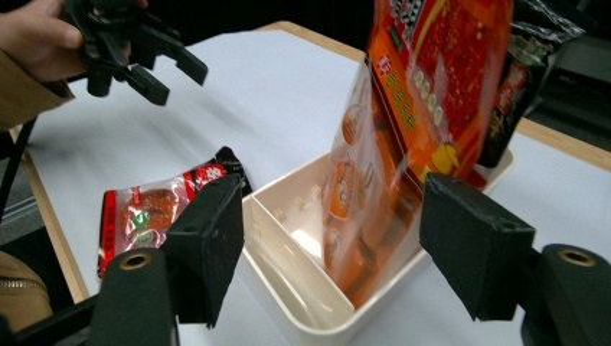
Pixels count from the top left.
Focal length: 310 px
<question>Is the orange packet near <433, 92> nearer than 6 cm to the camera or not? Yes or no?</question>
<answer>No</answer>
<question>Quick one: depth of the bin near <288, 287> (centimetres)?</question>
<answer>27.4</answer>
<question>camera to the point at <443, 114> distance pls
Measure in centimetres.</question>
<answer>11.7</answer>
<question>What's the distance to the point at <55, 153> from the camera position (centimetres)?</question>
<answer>40.4</answer>
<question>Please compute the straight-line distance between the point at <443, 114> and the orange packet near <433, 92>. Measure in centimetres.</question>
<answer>2.1</answer>
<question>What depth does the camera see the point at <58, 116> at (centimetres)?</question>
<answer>46.2</answer>
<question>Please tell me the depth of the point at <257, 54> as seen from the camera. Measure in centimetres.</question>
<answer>60.7</answer>
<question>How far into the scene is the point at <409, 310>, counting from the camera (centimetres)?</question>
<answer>25.8</answer>
